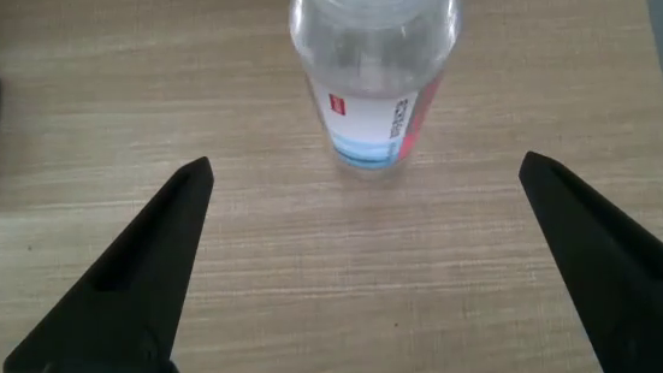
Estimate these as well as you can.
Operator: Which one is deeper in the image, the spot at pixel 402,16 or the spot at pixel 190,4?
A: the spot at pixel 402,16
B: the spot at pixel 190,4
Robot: B
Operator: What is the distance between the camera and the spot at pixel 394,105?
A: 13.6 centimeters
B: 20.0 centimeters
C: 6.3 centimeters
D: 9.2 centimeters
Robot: A
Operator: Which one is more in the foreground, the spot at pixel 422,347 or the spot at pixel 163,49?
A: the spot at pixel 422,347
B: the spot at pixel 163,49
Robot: A
